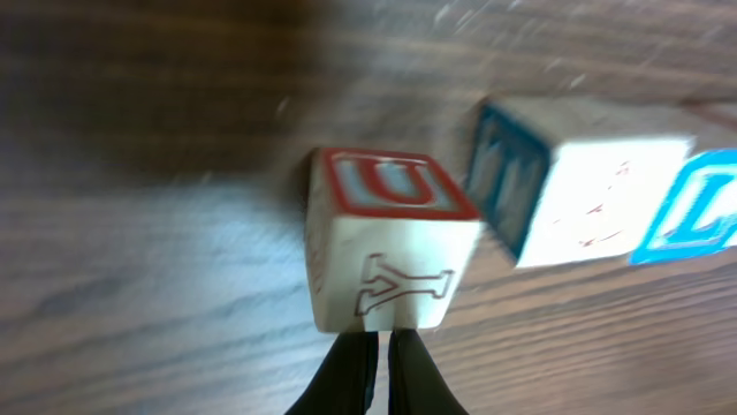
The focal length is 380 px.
Judging by eye, the point at [655, 45] is 9.4 cm from the camera.
Seen from the camera, of the point at [597, 268] and the point at [548, 374] the further one is the point at [548, 374].
Comparing the point at [692, 213] and the point at [689, 261], the smaller distance from the camera belongs to the point at [692, 213].
Measured in 3D, the distance from the point at [548, 374] to the point at [689, 261] is 7.8 cm.
The camera is separated from the point at [70, 69] by 7.0 cm.
